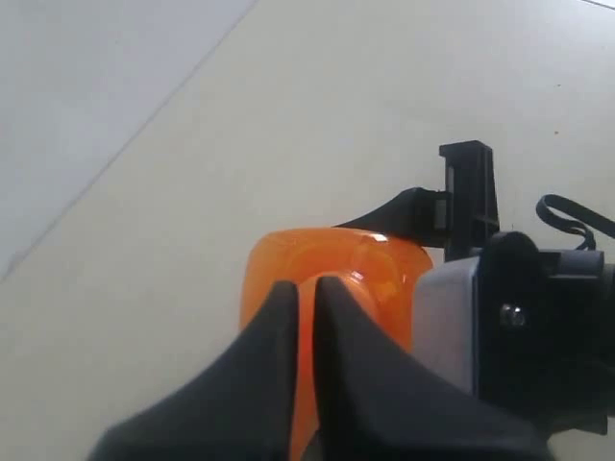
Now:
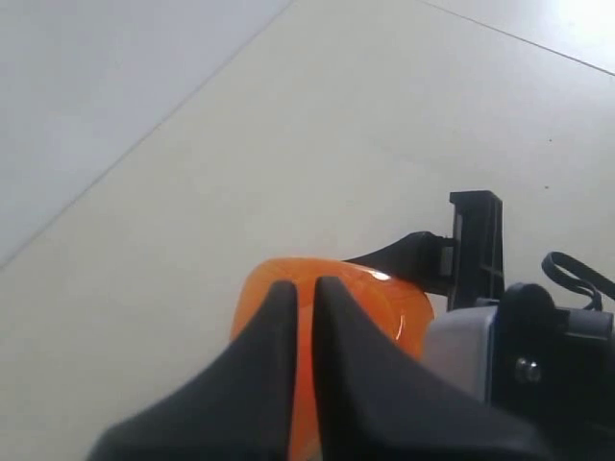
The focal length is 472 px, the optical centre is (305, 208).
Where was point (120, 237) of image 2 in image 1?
[133, 219]
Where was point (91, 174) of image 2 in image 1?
[99, 162]
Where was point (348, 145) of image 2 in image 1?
[344, 109]
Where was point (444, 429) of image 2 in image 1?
on the gripper
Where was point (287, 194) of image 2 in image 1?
[289, 162]
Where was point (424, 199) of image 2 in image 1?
[423, 153]
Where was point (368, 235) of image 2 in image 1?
[371, 194]
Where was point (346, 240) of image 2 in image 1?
[349, 201]
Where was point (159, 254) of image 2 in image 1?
[171, 232]
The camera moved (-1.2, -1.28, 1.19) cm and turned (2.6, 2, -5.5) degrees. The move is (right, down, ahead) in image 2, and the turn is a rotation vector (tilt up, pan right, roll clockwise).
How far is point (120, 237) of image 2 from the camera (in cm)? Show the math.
Same point in image 1: (133, 219)
Lens distortion: small
Corrected for the turn = (133, 219) rotated by (-2.6, -2, 5.5) degrees = (113, 223)
Parallax in y = 223 - 237 = -14 px
Pixels from centre = 223 - 208 = 15 px
Depth = (focal length × move down - pixels from centre × move ahead) / parallax = (472 × (-1.28) - 15 × 1.19) / (-14) = (-604.16 - 17.85) / (-14) = -622.01 / (-14) = 44.4 cm
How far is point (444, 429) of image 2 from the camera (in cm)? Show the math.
Same point in image 1: it moves with the camera, so can't triangulate
Depth by eye ≈ 5.2 cm
